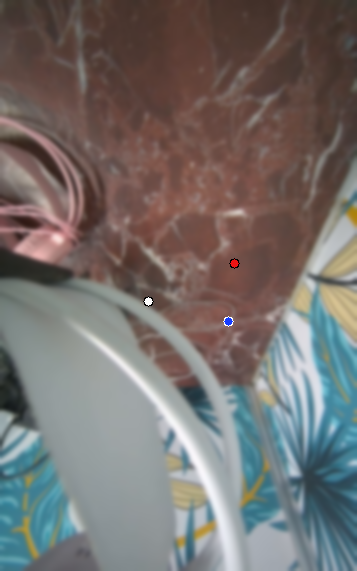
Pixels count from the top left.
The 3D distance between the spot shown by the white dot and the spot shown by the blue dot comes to 205 mm.
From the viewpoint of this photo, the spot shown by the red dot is 421 mm away.
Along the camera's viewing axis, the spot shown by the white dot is 479 mm out.
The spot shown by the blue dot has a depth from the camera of 531 mm.
